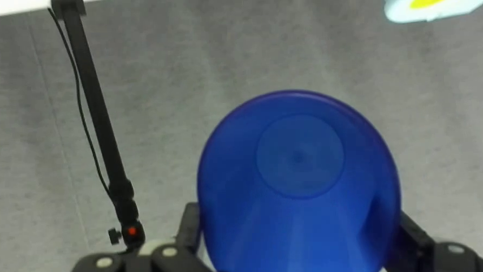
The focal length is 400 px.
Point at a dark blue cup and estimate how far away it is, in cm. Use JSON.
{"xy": [298, 201], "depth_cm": 15.2}
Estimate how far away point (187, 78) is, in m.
1.057
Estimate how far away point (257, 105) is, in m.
0.153
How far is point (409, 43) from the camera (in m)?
1.169
